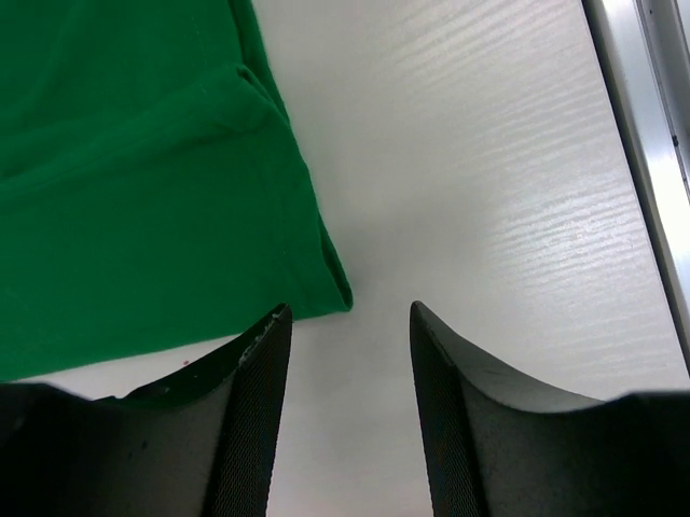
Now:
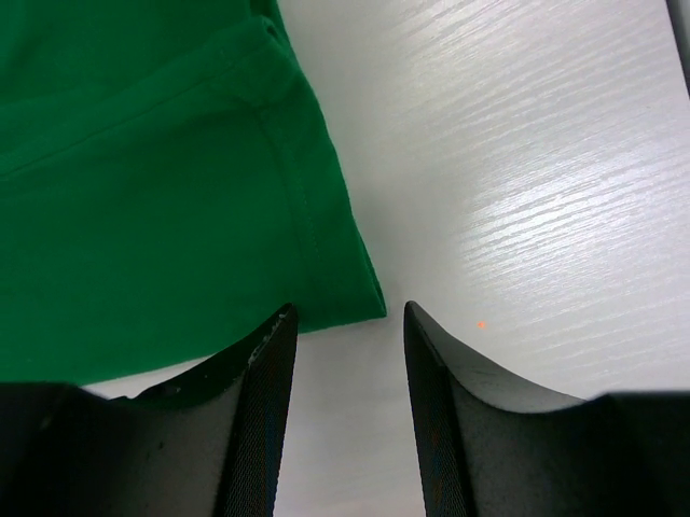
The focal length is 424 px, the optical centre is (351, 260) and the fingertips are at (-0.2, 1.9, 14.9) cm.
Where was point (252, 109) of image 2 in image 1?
[236, 134]
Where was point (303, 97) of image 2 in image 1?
[276, 125]
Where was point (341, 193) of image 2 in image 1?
[311, 203]
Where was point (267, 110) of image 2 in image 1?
[248, 134]
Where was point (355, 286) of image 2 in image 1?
[324, 285]
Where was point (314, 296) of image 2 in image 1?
[290, 291]
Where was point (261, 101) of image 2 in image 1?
[241, 128]
